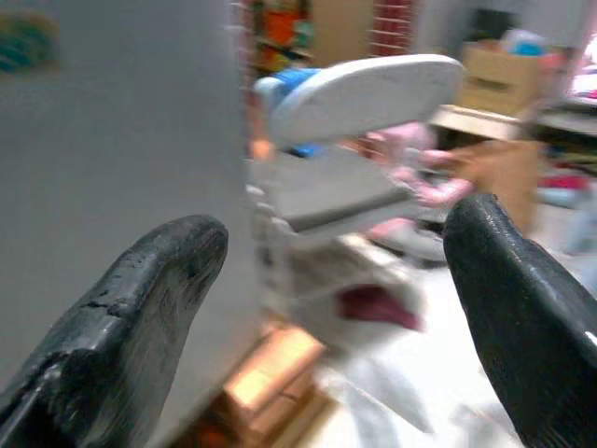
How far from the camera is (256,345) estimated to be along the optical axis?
84.0 cm

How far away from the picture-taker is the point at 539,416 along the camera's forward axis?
64 millimetres

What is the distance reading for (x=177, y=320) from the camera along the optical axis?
79 mm

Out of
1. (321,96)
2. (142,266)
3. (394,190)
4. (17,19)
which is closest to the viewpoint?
(142,266)

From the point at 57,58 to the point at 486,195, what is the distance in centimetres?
39.1

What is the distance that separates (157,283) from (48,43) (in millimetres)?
369

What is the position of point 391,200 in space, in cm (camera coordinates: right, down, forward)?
(23.8, -4.7, 95.1)

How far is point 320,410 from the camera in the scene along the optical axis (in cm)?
89.9

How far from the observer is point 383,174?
3.410ft

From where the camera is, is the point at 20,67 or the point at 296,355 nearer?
the point at 20,67

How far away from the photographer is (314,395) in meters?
0.898

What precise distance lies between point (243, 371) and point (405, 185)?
2.003 feet

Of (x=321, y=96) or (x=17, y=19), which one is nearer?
(x=17, y=19)

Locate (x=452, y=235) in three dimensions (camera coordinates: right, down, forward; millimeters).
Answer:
(40, 4, 96)

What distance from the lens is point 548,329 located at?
0.061 meters

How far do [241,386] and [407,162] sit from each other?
2.217 ft

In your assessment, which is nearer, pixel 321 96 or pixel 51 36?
pixel 51 36

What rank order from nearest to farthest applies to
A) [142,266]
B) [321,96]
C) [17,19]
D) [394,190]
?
[142,266] < [17,19] < [321,96] < [394,190]

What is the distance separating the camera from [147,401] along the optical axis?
6.9 centimetres

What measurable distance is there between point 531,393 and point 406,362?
1054mm

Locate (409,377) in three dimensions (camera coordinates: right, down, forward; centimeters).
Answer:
(29.7, 41.8, 98.4)

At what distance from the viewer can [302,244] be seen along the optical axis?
0.856 meters
